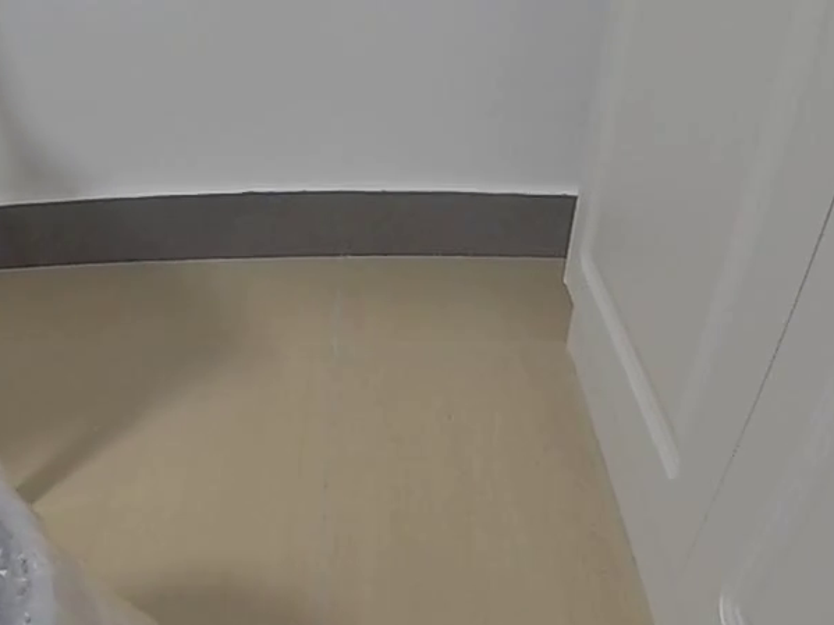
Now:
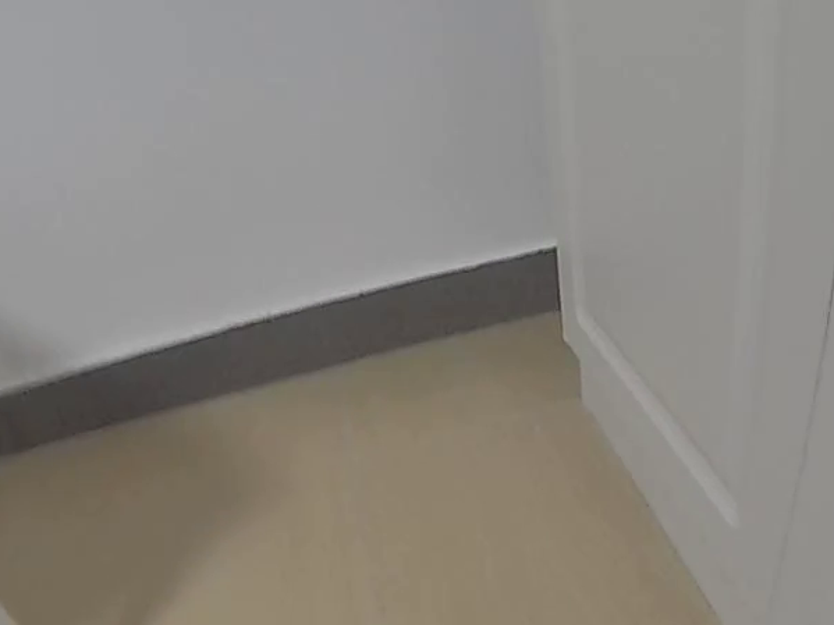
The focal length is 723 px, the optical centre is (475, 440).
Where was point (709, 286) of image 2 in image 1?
[701, 249]
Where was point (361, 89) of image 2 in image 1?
out of view
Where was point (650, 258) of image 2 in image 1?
[657, 215]
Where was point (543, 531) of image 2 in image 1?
[495, 453]
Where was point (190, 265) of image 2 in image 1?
[225, 124]
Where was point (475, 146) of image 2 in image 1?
[526, 80]
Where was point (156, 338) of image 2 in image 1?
[175, 187]
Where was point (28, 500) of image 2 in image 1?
[15, 312]
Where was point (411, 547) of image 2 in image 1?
[367, 437]
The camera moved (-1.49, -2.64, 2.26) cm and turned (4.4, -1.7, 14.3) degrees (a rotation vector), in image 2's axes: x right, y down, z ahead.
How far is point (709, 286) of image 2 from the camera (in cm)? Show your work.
Match in image 1: (701, 249)
Lens distortion: too large to triangulate
Depth ~ 40.7 cm
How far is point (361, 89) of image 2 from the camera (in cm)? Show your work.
Match in image 1: out of view, so can't triangulate
Depth ~ 73.9 cm
